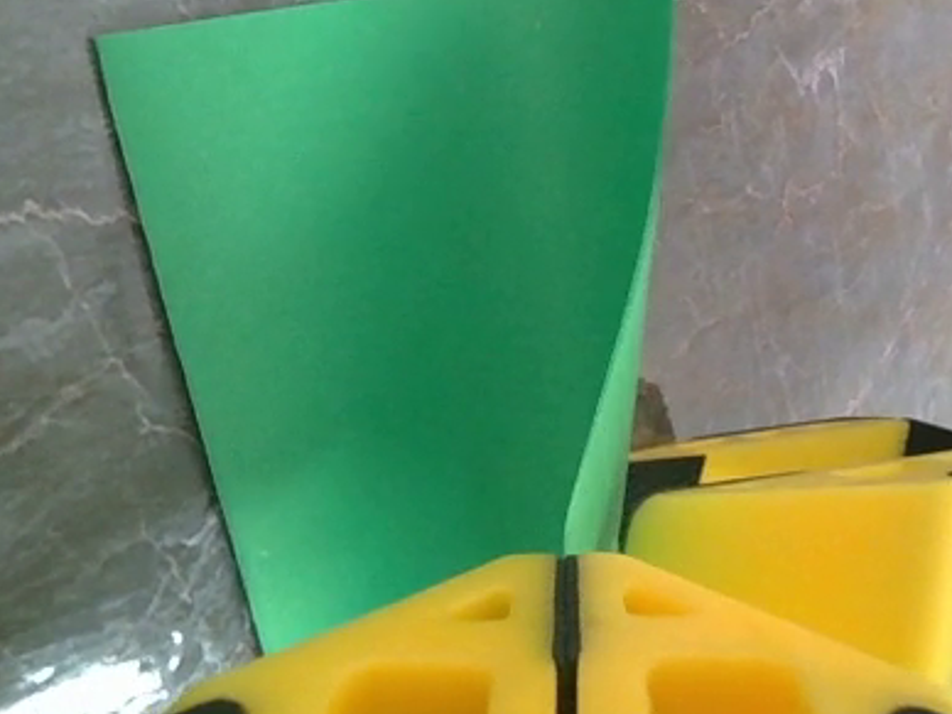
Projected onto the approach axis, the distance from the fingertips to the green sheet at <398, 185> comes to 1.6 inches.
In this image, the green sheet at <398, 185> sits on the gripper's left.
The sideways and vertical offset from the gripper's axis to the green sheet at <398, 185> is 0.8 inches to the left and 1.1 inches up.
